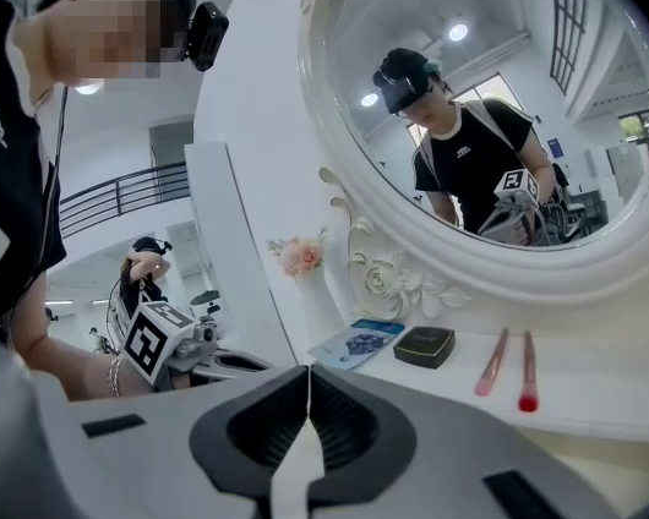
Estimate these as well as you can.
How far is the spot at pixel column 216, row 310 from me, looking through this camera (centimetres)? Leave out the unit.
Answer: 208.2
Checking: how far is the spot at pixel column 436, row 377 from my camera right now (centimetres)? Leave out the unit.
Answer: 16.4
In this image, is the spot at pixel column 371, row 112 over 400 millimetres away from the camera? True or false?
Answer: false
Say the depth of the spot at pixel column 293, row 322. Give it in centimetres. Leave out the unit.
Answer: 88.5
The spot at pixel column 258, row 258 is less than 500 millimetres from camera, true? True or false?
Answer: false
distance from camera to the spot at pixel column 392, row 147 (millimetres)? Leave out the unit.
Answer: 273
